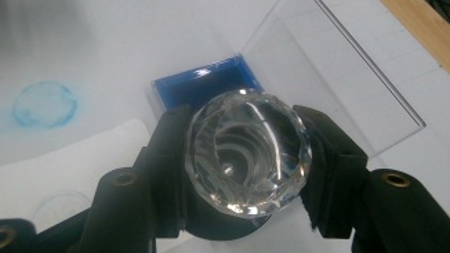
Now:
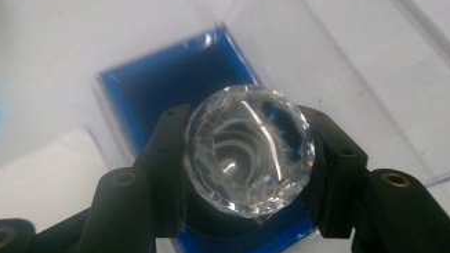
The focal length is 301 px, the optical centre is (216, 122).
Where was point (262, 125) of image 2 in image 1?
moved
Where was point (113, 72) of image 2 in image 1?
[164, 80]
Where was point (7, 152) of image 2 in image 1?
[84, 131]
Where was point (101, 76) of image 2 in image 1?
[155, 83]
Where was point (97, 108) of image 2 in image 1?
[148, 106]
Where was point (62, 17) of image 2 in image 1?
[124, 42]
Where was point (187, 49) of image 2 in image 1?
[215, 68]
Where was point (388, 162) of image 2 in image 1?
hidden
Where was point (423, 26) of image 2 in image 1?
[382, 67]
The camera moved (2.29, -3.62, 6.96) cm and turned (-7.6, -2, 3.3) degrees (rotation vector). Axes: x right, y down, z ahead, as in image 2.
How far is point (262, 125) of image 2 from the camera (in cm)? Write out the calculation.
Same point in image 1: it moved, so can't triangulate
Depth by eye ~ 9.2 cm
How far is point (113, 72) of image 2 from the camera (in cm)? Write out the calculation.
Same point in image 1: (164, 80)
Lens distortion: small
Corrected for the turn = (164, 80) rotated by (7.6, 2, -3.3) degrees = (170, 42)
Parallax in x = 170 - 113 = 57 px
Pixels from centre = 170 - 216 = -46 px
Depth = (focal length * move right - pixels from centre * move ahead) / parallax = (301 * 2.29 - (-46) * 6.96) / 57 = (689.29 - (-320.16)) / 57 = 1009.45 / 57 = 17.7 cm
